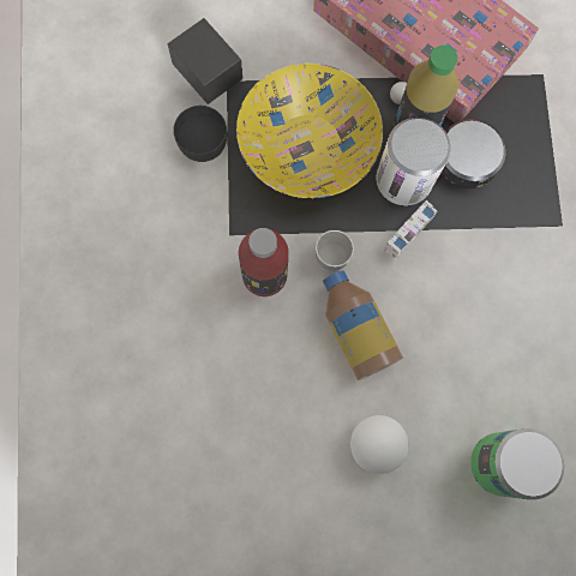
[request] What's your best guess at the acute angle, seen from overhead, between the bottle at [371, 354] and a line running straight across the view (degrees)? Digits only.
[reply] 65
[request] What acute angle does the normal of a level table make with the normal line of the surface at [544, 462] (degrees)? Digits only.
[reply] 0
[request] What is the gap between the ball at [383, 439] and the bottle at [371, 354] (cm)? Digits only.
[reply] 4.5
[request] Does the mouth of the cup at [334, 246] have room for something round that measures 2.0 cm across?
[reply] yes
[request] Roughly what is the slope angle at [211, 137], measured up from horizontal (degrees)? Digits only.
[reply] 0
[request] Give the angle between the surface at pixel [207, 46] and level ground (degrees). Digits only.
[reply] 0
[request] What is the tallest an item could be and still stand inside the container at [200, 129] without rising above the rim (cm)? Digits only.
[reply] 2.4
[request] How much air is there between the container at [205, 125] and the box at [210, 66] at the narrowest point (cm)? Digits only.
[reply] 1.7
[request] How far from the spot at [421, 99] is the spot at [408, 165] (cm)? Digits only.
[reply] 7.8
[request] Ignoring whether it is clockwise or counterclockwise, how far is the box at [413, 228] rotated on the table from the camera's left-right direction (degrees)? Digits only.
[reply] 48
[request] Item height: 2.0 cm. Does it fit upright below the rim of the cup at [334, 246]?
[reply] yes
